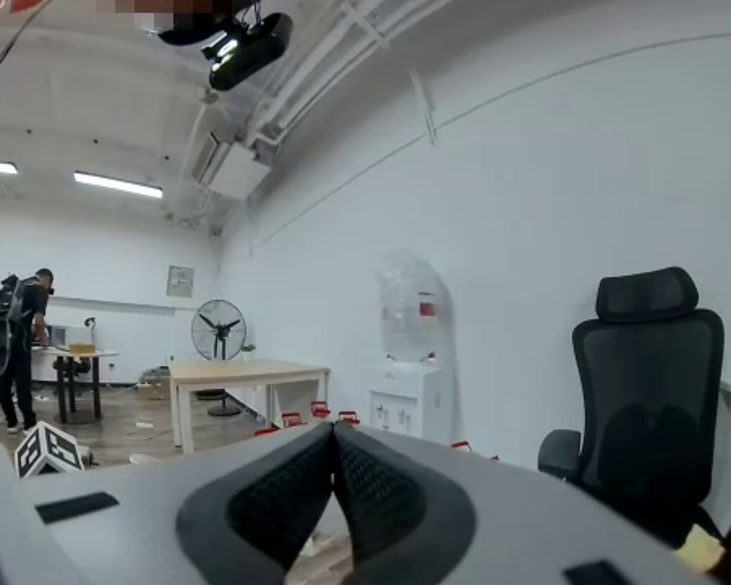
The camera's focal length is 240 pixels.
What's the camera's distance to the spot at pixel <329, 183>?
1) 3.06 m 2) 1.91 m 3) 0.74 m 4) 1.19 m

2

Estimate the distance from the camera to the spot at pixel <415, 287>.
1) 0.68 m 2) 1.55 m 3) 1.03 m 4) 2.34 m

3

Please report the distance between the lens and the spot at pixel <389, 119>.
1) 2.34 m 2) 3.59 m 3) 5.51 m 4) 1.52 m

4

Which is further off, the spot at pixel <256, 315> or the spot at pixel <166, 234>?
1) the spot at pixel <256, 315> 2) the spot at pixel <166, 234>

2

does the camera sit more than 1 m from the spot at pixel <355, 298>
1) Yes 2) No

1

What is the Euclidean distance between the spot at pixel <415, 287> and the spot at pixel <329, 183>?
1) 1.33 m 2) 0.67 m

1

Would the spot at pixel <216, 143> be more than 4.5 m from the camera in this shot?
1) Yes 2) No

2

